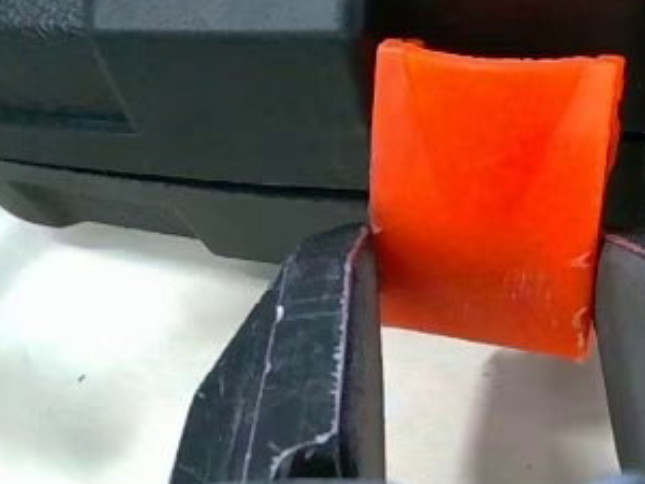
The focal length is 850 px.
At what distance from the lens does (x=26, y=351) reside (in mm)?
158

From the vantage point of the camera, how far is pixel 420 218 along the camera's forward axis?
0.322 feet

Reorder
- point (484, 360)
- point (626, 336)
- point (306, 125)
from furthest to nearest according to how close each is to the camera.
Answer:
point (484, 360) > point (306, 125) > point (626, 336)

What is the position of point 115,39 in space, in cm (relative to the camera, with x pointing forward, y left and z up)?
(11.0, 2.5, 2.5)

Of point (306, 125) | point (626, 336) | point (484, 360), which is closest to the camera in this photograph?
point (626, 336)

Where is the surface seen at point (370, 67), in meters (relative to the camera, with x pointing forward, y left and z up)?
(0.099, -0.006, 0.020)

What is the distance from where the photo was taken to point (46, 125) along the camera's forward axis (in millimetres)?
133

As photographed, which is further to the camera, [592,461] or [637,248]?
[592,461]

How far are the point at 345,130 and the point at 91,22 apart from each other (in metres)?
0.035

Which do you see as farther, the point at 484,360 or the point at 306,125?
the point at 484,360

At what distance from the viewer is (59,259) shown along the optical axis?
169 mm

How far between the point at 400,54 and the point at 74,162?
66 mm

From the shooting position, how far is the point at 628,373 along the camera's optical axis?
87mm

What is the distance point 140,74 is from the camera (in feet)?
0.371

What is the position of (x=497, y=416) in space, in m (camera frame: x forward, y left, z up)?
(0.126, -0.026, -0.026)

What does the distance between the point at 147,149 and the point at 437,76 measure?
52 millimetres

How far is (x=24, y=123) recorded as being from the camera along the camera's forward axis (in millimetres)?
135

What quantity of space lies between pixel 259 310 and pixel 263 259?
0.070 meters

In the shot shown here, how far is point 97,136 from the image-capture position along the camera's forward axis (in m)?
0.129

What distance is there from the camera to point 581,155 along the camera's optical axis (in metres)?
0.087

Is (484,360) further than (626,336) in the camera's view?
Yes

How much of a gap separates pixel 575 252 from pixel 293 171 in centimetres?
4.2
